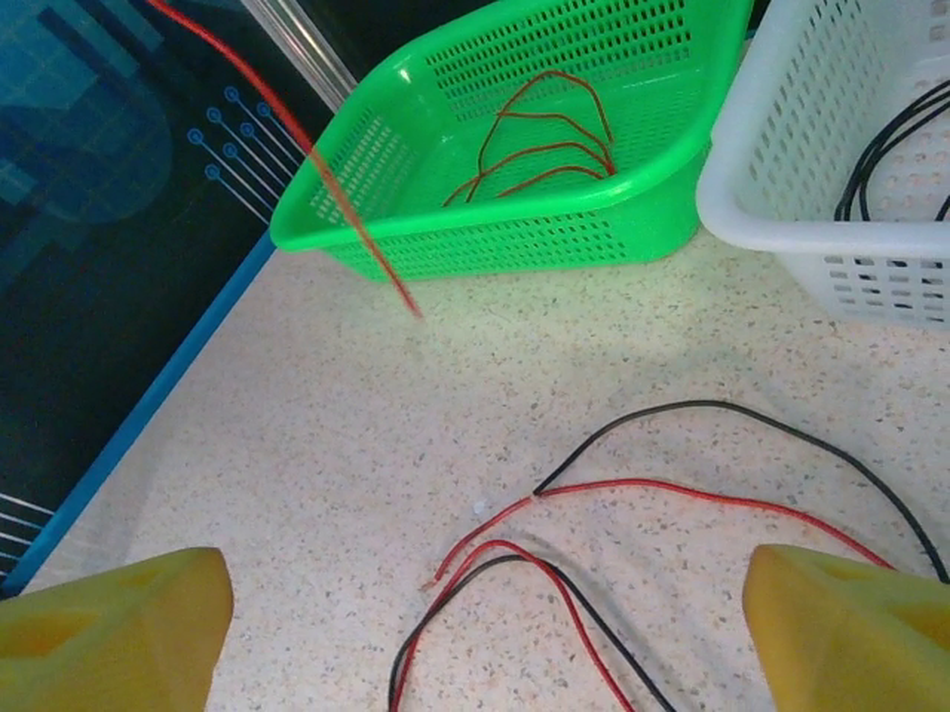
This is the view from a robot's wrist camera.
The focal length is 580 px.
[request] Which way to the white basket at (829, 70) from the tool tip, left or right? Use a full sentence.
[reply] From the hand's current position, the white basket is to the right.
[request] What's the forward offset of the white basket from the fingertips along the tool axis? Use a full sentence.
[reply] Moving straight along its axis, the tool tip reaches the level of the white basket after 26.2 centimeters.
[request] How far above or below the gripper's pointing line is the white basket in the wrist camera image? Use a full sentence.
[reply] In the tool frame, the up-or-down offset from the tool line to the white basket is 7.6 centimeters up.
